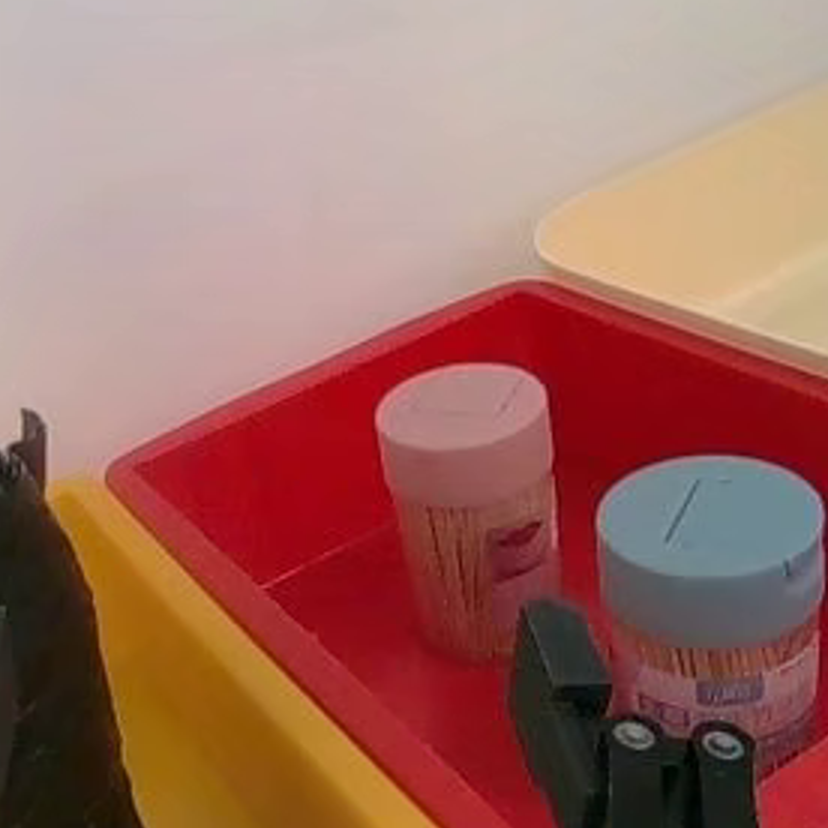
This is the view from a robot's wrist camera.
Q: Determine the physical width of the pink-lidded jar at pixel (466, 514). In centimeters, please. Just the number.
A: 4.7
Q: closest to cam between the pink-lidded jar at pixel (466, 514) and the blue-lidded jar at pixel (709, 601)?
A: blue-lidded jar
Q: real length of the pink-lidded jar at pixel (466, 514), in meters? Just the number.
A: 0.090
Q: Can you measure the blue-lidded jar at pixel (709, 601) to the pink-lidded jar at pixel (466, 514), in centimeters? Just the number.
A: 9.2
